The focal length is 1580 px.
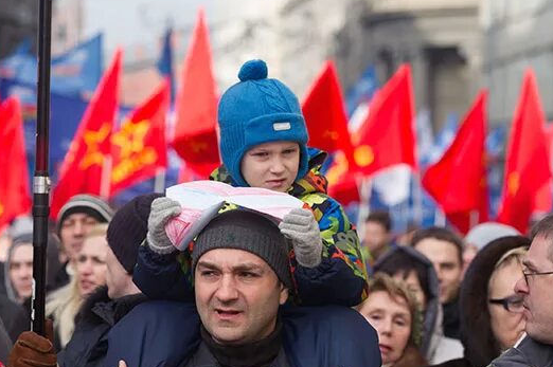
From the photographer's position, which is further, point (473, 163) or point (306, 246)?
point (473, 163)

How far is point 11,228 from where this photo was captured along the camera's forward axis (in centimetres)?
1355

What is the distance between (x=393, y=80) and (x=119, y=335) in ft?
33.7

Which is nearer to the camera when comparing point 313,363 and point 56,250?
point 313,363

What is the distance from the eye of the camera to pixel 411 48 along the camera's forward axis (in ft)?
246

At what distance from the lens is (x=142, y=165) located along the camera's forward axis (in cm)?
1268

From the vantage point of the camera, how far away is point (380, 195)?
21.8 metres

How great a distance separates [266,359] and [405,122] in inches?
409

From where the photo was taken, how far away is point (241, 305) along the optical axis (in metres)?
4.04

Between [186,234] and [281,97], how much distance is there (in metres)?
0.77

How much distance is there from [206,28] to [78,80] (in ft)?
17.0

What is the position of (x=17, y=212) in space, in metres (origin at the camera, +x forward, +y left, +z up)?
(11.67, 1.93, -0.21)

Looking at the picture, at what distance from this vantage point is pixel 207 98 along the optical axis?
12188 millimetres

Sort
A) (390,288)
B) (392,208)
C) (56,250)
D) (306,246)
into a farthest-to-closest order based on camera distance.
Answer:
(392,208), (56,250), (390,288), (306,246)

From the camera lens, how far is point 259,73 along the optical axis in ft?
16.0

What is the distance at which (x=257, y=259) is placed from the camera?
13.3 ft

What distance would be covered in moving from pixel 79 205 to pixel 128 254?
3.22 meters

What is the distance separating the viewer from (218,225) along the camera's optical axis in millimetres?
4114

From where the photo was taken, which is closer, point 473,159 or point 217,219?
point 217,219

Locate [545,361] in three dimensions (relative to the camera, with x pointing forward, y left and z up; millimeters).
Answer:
(4336, -732, -486)

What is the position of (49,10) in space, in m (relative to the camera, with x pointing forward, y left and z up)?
(4.38, 0.63, 0.49)

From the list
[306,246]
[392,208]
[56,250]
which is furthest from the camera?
[392,208]

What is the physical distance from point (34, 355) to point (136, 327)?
32cm
